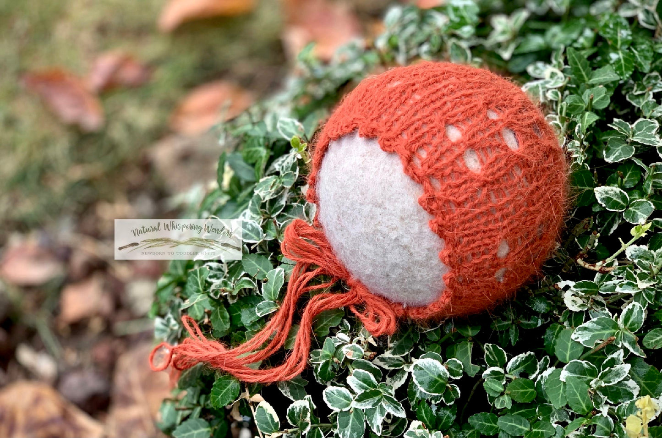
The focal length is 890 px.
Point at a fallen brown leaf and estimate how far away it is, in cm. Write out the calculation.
Location: (209, 106)
Edge pixels: (170, 124), (249, 91)
Span in the image = sqrt((249 - 170)^2 + (124 - 91)^2) = 86 px
True span: about 7.9 cm
Depth = focal length * true span / span in the image = 890 * 7.9 / 86 = 81.8 cm
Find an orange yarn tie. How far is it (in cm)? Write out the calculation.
Location: (281, 324)
Edge pixels: (153, 369), (356, 281)
Span in the image = sqrt((356 - 153)^2 + (369 - 281)^2) = 221 px
True span: about 10.7 cm
Depth = focal length * true span / span in the image = 890 * 10.7 / 221 = 43.1 cm
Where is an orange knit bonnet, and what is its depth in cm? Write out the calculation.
Location: (461, 201)
Edge pixels: (153, 366), (538, 112)
Span in the image = sqrt((538 - 153)^2 + (366 - 112)^2) = 461 px
True span: about 21.0 cm
Depth = focal length * true span / span in the image = 890 * 21.0 / 461 = 40.5 cm
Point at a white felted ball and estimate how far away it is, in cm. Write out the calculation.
Location: (379, 221)
Edge pixels: (335, 141), (424, 305)
Span in the image = sqrt((424 - 335)^2 + (305 - 141)^2) = 187 px
True span: about 8.4 cm
Depth = focal length * true span / span in the image = 890 * 8.4 / 187 = 40.0 cm
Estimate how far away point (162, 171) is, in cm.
78.0
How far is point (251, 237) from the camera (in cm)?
45.2
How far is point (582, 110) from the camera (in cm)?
45.8
